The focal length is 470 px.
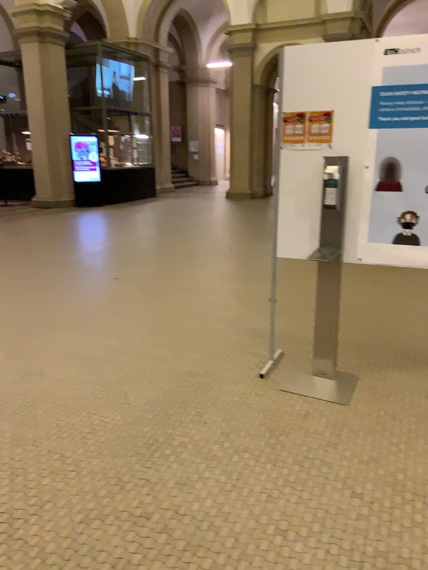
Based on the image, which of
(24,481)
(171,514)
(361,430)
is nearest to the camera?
(171,514)

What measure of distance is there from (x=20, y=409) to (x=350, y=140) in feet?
7.74

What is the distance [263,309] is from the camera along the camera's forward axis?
420 centimetres

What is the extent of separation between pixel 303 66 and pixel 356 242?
104 cm

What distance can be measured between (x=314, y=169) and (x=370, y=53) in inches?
25.7

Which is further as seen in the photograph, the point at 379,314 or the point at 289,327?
the point at 379,314

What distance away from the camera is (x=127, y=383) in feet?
9.57

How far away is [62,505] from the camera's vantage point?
190 cm

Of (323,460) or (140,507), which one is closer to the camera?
(140,507)

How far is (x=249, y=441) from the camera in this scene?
233cm

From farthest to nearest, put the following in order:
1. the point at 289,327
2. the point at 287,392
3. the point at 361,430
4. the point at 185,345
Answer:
1. the point at 289,327
2. the point at 185,345
3. the point at 287,392
4. the point at 361,430

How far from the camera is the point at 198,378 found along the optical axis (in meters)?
2.98

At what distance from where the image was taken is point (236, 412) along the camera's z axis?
259 cm

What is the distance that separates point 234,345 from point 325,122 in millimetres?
1667

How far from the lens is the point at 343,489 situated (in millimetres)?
1978

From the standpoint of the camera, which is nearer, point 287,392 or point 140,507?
point 140,507

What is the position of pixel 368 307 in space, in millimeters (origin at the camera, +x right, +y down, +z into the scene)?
(1400, 259, 4281)

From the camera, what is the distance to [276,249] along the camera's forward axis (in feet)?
9.60

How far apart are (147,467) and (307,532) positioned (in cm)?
75

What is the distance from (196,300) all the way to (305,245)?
179 centimetres

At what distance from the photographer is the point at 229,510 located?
1.88 m

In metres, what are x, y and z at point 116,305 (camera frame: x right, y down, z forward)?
(-0.89, 0.24, 4.34)

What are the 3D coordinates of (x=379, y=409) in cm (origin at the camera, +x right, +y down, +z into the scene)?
(91, 72, 259)
